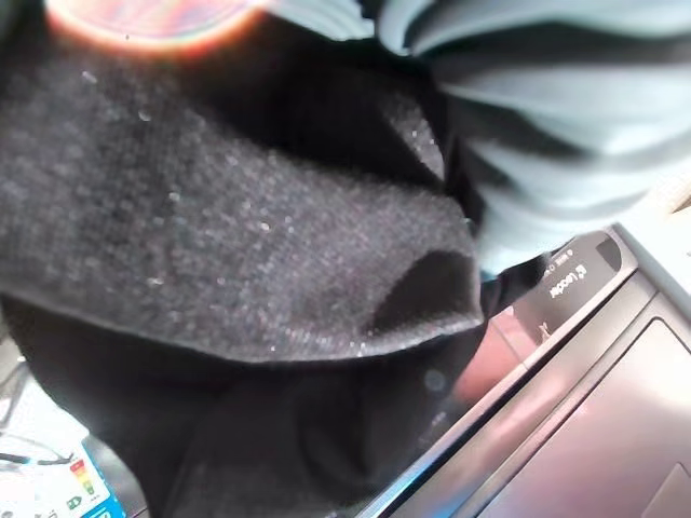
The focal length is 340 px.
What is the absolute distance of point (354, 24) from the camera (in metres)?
0.084

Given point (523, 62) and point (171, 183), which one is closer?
point (523, 62)

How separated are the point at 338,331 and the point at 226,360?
26 millimetres

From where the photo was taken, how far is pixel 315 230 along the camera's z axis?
0.082 meters

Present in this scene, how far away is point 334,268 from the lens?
82 mm

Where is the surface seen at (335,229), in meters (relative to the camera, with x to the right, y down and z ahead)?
(-0.004, -0.012, 0.083)

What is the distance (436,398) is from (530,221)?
0.050 m

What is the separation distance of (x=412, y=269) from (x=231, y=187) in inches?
1.81

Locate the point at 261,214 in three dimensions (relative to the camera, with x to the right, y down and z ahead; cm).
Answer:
(-2.1, -1.5, 7.9)

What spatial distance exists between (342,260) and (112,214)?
0.187 feet

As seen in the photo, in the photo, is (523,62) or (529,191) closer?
(523,62)

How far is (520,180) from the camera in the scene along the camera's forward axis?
72 mm

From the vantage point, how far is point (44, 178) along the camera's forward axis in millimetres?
78

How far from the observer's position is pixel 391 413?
0.277ft

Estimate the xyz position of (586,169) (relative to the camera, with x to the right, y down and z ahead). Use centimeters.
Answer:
(4.3, -2.0, 6.3)

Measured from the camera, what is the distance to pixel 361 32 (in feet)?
0.278

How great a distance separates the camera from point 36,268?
7.9cm

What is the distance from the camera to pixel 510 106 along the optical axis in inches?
2.38

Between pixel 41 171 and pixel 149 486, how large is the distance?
0.077 metres

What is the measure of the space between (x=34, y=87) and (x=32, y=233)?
0.033 meters

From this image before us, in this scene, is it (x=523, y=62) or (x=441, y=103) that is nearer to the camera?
(x=523, y=62)
